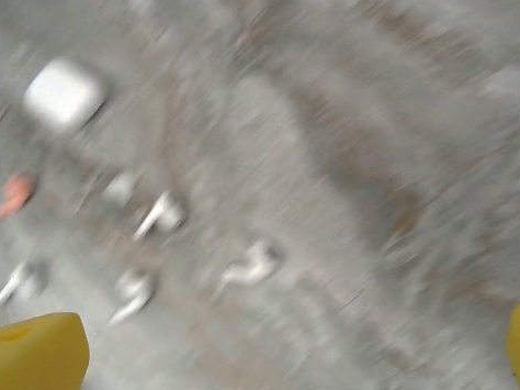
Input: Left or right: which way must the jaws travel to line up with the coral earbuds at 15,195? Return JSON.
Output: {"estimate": "left"}
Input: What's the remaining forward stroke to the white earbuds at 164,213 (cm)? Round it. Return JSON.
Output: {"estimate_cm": 17}
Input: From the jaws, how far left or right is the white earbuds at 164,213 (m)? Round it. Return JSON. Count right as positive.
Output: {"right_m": -0.08}
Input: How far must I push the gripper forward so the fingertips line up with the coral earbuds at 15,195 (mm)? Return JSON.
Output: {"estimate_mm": 200}
